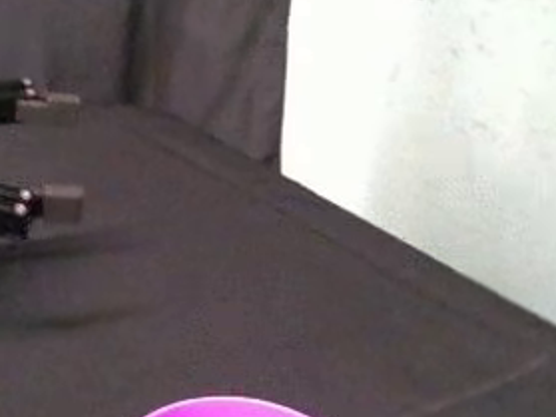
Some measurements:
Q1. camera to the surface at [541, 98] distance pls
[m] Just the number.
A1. 0.807

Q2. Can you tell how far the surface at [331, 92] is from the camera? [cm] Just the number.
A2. 109.5

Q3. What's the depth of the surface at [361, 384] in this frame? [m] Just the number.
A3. 0.405

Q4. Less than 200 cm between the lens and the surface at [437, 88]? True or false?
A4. true

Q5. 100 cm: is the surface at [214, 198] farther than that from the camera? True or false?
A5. false

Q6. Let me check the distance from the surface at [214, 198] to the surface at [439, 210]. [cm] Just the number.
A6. 39.5

